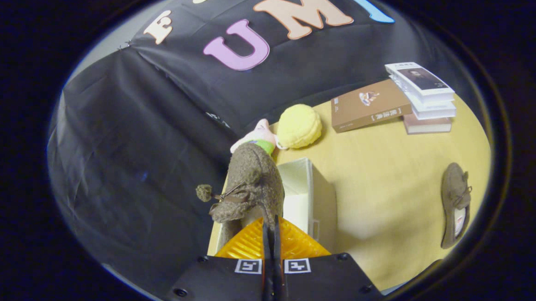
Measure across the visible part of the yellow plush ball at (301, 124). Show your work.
Real size: about 14.6 cm
Edges: (277, 132), (320, 119)
Size in pixels = sqrt((320 - 277)^2 + (132 - 119)^2) = 45 px
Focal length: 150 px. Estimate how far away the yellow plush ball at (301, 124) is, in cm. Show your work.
Distance = focal length * real size / size in pixels = 150 * 14.6 / 45 = 48.7 cm
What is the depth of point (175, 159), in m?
0.653
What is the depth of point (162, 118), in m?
0.624
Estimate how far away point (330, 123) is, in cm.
49.7
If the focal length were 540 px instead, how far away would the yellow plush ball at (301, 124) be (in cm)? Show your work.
Distance = focal length * real size / size in pixels = 540 * 14.6 / 45 = 175.2 cm
